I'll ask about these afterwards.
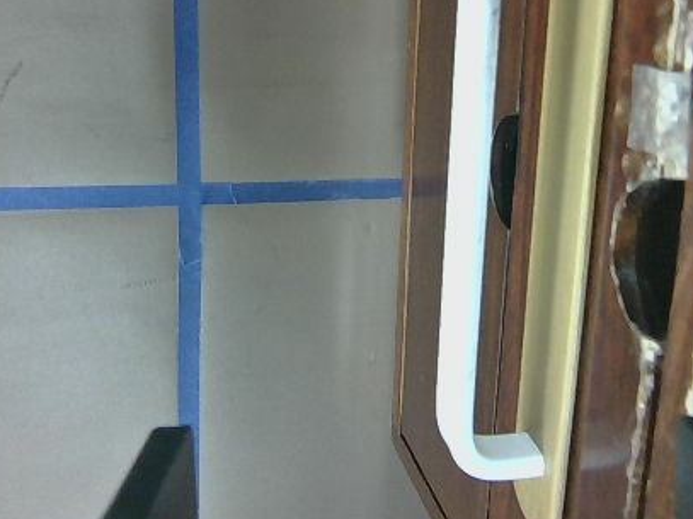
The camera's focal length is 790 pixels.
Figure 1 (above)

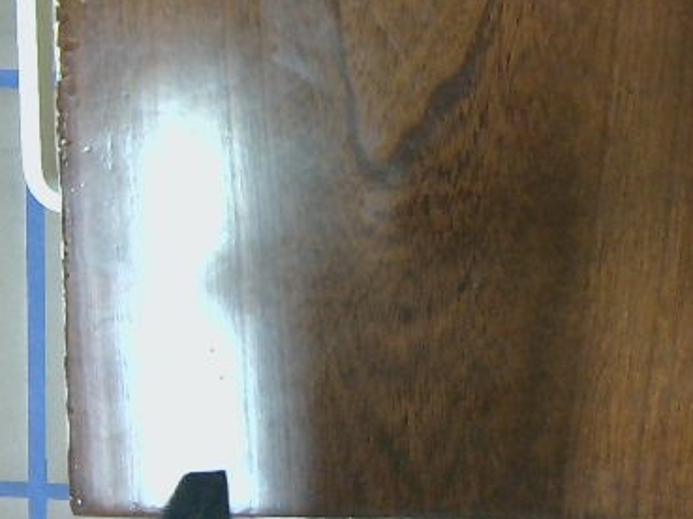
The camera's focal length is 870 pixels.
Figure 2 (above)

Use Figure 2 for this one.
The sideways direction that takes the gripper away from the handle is right.
